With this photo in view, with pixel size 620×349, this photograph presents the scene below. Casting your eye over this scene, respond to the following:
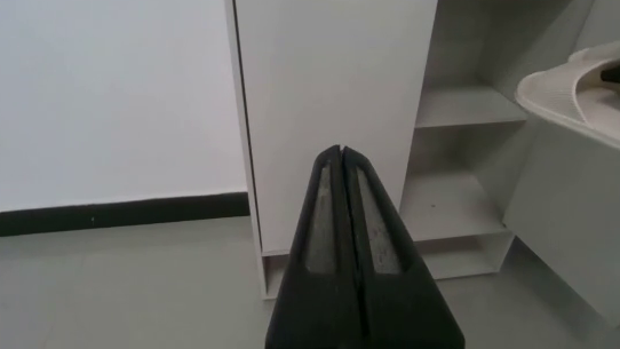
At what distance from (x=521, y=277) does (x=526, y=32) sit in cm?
40.0

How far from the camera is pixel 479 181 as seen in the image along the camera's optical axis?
25.27 inches

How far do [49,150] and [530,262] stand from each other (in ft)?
2.748

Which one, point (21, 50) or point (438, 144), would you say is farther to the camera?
point (438, 144)

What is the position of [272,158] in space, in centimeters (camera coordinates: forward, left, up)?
(42.4, 4.2, 1.8)

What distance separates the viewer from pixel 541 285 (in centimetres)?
62.5

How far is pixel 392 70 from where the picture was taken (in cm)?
38.7

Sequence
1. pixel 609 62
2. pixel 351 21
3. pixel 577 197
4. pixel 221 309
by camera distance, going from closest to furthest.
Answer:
pixel 609 62 → pixel 351 21 → pixel 577 197 → pixel 221 309

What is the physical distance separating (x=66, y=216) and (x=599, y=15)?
823 mm

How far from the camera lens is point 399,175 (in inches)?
18.55

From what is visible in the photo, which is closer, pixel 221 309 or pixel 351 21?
pixel 351 21

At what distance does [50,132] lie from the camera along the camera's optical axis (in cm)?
58.7

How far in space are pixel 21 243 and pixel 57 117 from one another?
25.8 cm

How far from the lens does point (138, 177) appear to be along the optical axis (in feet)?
2.125

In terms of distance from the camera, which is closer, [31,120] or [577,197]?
[577,197]

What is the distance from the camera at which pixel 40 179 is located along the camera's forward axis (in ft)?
2.052

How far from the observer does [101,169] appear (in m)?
0.631

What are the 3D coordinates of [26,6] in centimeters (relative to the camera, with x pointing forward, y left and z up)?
(49.8, 38.1, 22.6)

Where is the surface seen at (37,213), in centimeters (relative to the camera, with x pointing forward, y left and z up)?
(65.0, 47.9, -6.8)

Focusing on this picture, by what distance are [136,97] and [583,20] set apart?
0.598 meters

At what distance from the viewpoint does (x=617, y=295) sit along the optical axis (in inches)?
16.86

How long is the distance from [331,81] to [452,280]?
43.1 cm

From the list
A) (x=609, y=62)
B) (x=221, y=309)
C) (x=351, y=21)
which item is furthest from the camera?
(x=221, y=309)
